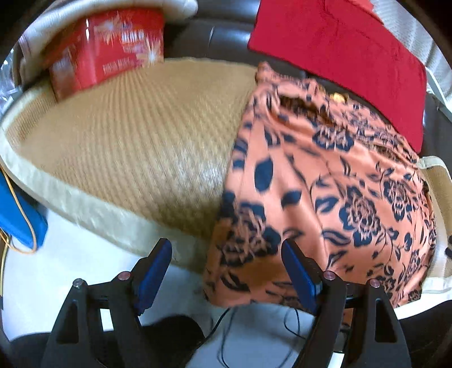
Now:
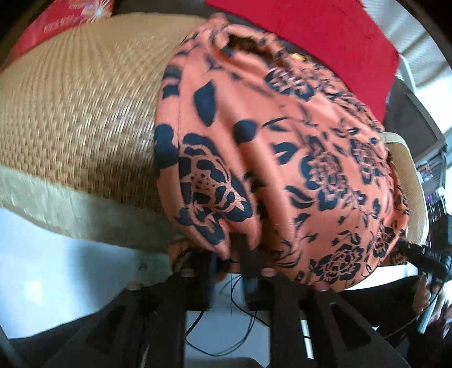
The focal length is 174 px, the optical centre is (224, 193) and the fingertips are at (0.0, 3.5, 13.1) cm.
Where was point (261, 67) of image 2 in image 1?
[310, 127]
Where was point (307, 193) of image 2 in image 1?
[345, 234]
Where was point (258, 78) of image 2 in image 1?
[307, 138]
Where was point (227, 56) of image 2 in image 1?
[282, 122]
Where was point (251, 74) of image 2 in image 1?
[301, 134]
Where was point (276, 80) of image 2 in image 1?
[323, 137]
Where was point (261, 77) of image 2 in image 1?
[310, 137]
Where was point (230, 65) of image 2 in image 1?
[284, 129]
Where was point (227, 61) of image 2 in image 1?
[282, 126]
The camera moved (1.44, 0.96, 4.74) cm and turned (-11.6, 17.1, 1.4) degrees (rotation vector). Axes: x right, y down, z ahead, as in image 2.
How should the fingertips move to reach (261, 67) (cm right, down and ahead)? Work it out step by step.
Match in image 1: (310, 127)
Lens distortion: too large to triangulate
Depth by eye ≈ 12.8 cm
Right of the camera ≈ 3.4 cm
Down from the camera ≈ -11.7 cm
From the fingertips = (right, down, depth) − fingertips = (3.4, -11.7, 12.8) − (0.0, 3.5, 13.1) = (3.4, -15.2, -0.3) cm
Between the fingers? no
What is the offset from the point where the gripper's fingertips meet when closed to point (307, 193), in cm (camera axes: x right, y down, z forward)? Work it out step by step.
Match in image 1: (345, 234)
Lens distortion: too large to triangulate
Depth by eye ≈ 11.6 cm
Right of the camera ≈ 6.0 cm
Down from the camera ≈ 0.0 cm
From the fingertips = (right, down, depth) − fingertips = (6.0, 0.0, 11.6) − (0.0, 3.5, 13.1) = (6.0, -3.5, -1.5) cm
Between the fingers? no
